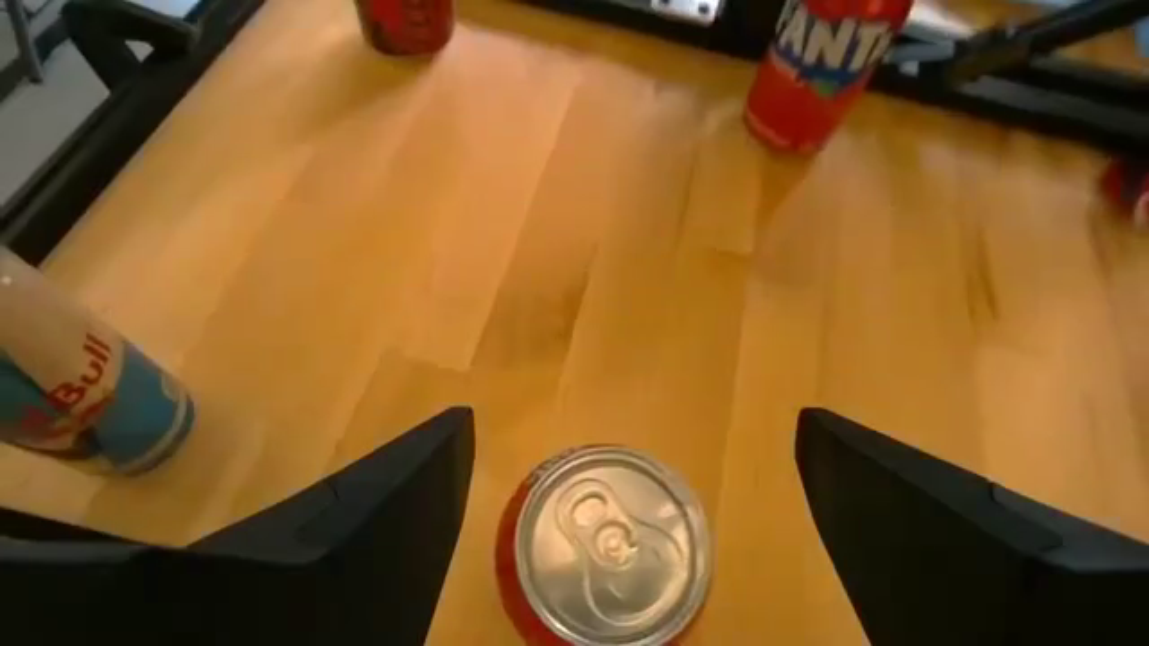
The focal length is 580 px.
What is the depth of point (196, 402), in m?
0.287
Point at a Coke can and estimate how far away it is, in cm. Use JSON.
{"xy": [604, 537], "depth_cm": 15.8}
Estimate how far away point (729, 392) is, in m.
0.318
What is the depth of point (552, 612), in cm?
15.0
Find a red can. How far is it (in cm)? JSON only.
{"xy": [835, 34], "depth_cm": 32.3}
